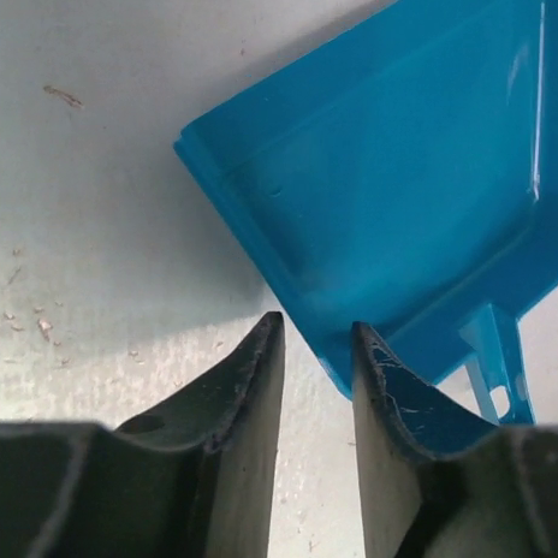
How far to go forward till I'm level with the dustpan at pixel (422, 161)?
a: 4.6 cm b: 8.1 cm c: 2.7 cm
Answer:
a
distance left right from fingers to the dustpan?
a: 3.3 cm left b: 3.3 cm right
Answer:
b
